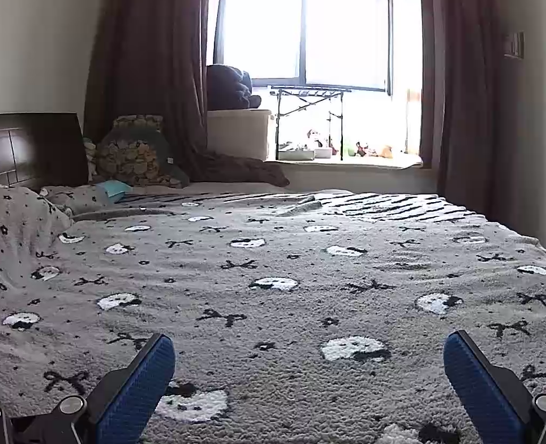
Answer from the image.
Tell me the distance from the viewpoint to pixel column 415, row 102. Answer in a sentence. Along the camera's viewing axis, pixel column 415, row 102 is 6.4 feet out.
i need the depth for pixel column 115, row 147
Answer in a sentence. Pixel column 115, row 147 lies at roughly 5.6 feet from the camera.
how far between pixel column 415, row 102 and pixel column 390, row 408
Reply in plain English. Straight-line distance, pixel column 415, row 102 to pixel column 390, row 408: 6.8 feet.
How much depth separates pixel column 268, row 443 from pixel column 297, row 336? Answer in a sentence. From the viewpoint, pixel column 297, row 336 is farther than pixel column 268, row 443 by approximately 0.6 feet.
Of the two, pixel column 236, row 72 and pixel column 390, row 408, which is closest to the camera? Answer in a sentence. Of pixel column 236, row 72 and pixel column 390, row 408, the camera is closer to pixel column 390, row 408.
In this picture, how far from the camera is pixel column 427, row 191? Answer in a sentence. Pixel column 427, row 191 appears at a camera distance of 6.2 feet.
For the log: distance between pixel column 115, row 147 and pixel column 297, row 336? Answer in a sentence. Pixel column 115, row 147 and pixel column 297, row 336 are 5.4 feet apart.
